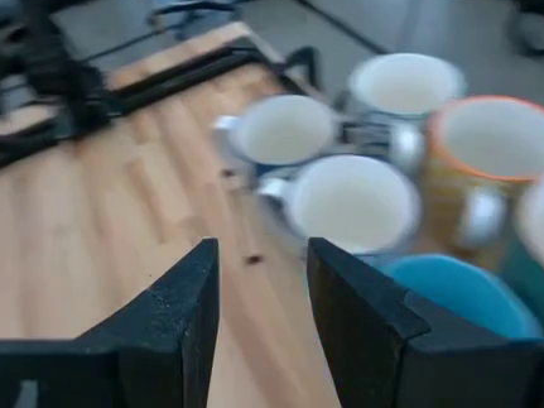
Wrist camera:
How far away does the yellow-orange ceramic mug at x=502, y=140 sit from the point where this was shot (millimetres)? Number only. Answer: 280
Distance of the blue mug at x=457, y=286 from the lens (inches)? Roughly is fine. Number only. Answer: 9
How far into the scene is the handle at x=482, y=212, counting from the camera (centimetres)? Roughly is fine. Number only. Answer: 26
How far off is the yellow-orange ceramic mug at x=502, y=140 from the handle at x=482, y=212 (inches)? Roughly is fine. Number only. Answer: 2
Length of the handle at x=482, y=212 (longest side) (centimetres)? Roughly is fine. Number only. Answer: 4
